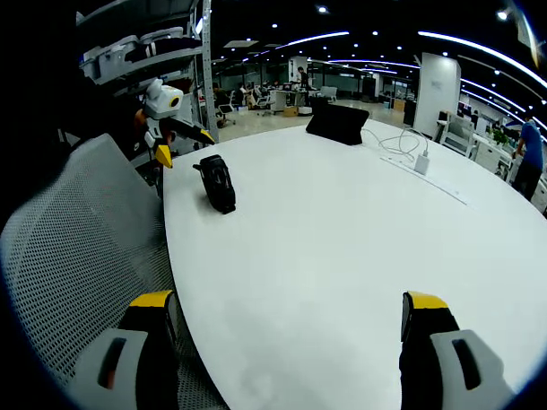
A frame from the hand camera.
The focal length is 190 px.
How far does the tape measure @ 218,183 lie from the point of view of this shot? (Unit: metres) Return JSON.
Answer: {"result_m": 0.312}
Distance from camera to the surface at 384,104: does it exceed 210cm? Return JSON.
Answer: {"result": true}
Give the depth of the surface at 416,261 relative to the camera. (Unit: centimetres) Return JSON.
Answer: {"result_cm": 20.8}
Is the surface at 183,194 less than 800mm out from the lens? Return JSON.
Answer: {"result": true}
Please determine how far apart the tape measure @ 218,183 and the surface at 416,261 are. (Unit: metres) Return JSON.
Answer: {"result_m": 0.336}
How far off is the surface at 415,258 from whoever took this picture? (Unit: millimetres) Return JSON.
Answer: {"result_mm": 213}
